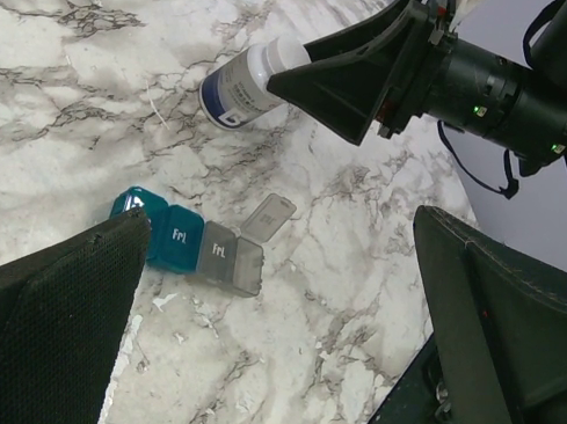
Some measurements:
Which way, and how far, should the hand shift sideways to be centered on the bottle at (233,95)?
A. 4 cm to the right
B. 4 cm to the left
B. 4 cm to the left
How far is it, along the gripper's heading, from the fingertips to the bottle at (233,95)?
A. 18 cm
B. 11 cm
A. 18 cm
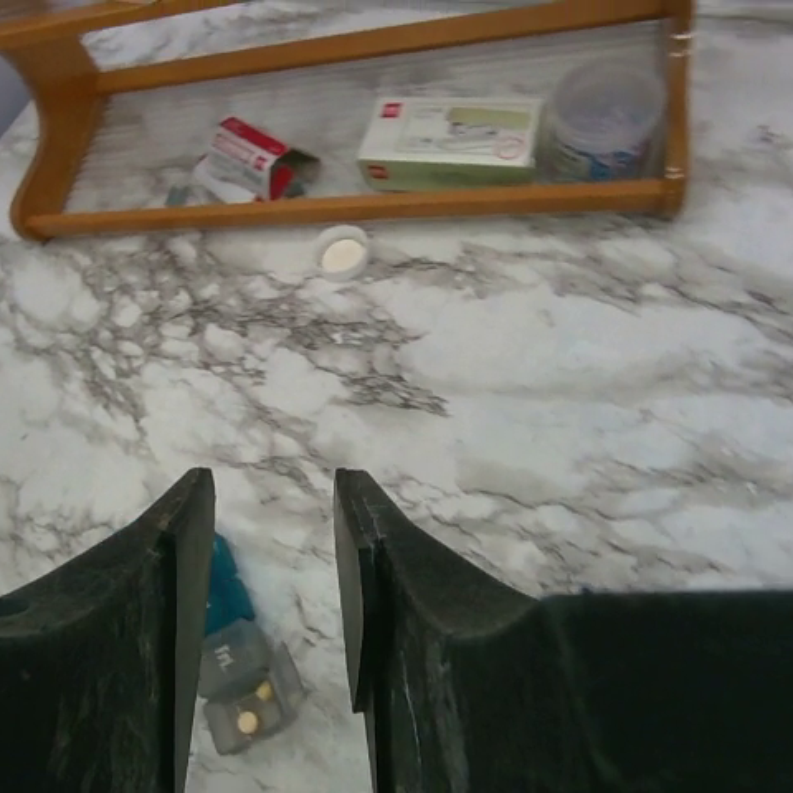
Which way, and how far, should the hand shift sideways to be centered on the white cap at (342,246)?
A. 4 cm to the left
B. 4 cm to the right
B. 4 cm to the right
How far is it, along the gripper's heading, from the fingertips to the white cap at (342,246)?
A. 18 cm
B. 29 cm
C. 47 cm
B. 29 cm
